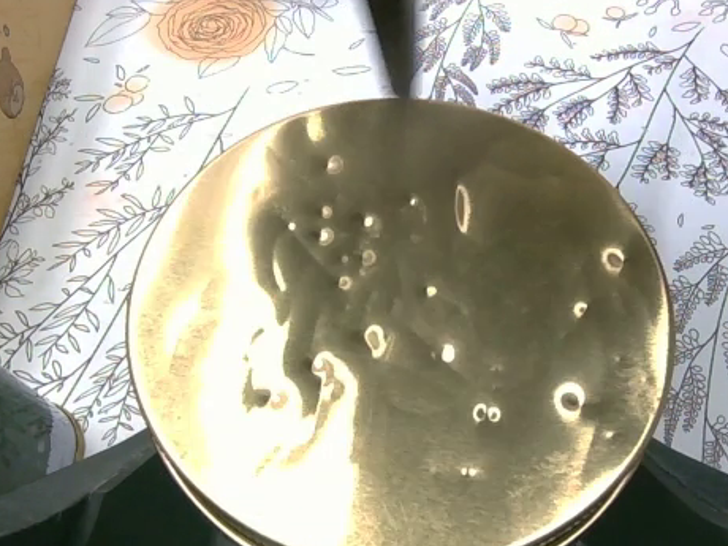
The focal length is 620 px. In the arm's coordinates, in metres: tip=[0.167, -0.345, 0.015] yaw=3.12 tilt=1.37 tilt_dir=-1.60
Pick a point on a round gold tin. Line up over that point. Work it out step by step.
Round gold tin: pixel (401, 312)
Going straight down, the gripper lands at: (398, 413)
Gap right in the image ≈ 0.000 m
Gap up in the image ≈ -0.008 m (measured parallel to the ground, though from here the point appears above the landing spot)
Image right, in the arm's axes = (cos(yaw), sin(yaw)) = (cos(3.12), sin(3.12)) = (-1.000, 0.022)
Image up, in the arm's axes = (-sin(yaw), cos(yaw)) = (-0.022, -1.000)
Move = gap right · image right + gap up · image up = 0.000 · (-1.000, 0.022) + (-0.008) · (-0.022, -1.000) = (0.000, 0.008) m
New position = tip + move = (0.167, -0.345) + (0.000, 0.008) = (0.167, -0.337) m
Length of the move = √(0.000² + 0.008²) = 0.008 m
Lined up already (within 0.02 m)? 0.008 < 0.02, so yes
